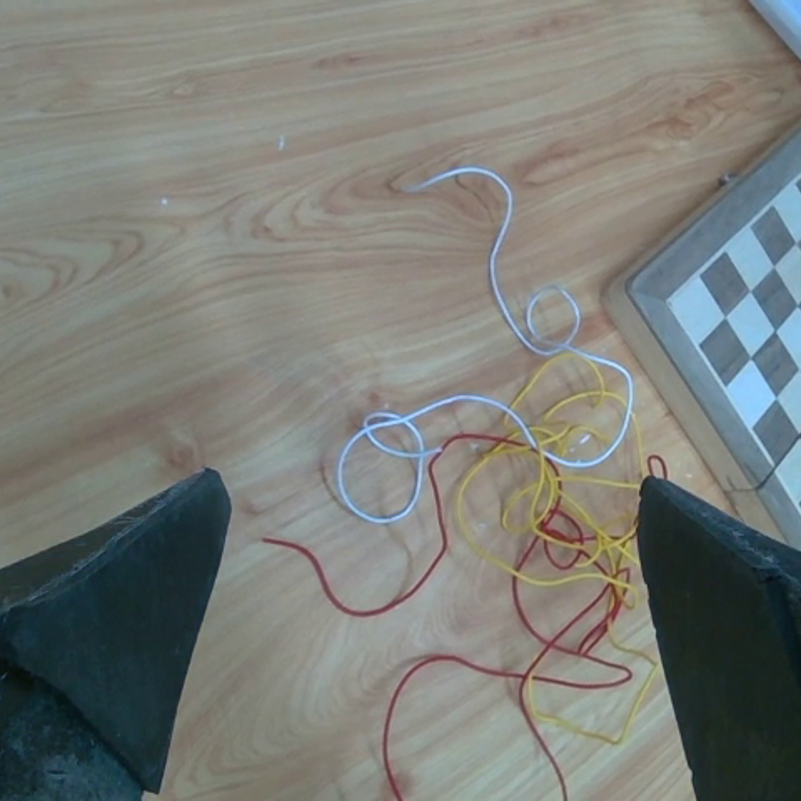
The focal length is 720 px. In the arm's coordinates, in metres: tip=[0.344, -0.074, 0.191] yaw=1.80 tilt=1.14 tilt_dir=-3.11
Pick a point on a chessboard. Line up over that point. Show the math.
Chessboard: at (798, 324)
Going straight down, the gripper lands at: (257, 523)
Gap right in the image ≈ 0.327 m
Gap up in the image ≈ 0.134 m
Image right, in the arm's axes = (cos(yaw), sin(yaw)) = (cos(1.80), sin(1.80)) = (-0.227, 0.974)
Image up, in the arm's axes = (-sin(yaw), cos(yaw)) = (-0.974, -0.227)
Move = gap right × image right + gap up × image up = 0.327 × (-0.227, 0.974) + 0.134 × (-0.974, -0.227) = (-0.205, 0.288) m
Goal = tip + move = (0.344, -0.074) + (-0.205, 0.288) = (0.139, 0.214) m
Length of the move = √((-0.205)² + 0.288²) = 0.354 m
Lined up before moving (within 0.02 m)? 0.354 ≥ 0.02, so no
